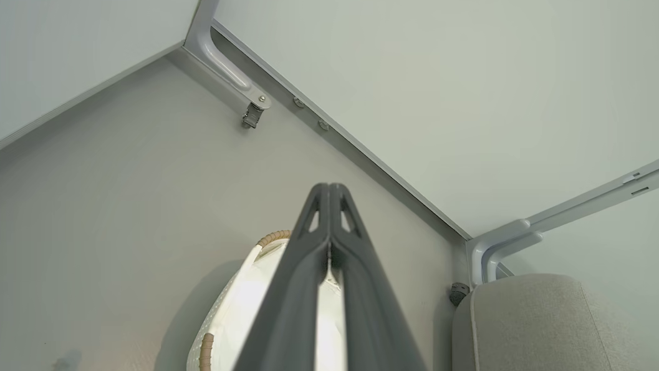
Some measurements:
far object the spot at [76, 97] vs the spot at [374, 117] = The spot at [374, 117].
the spot at [232, 171] or the spot at [331, 129] farther away = The spot at [331, 129].
camera-to-spot at [111, 253] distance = 16.4 in.
the spot at [479, 170] observed depth = 30.1 in.
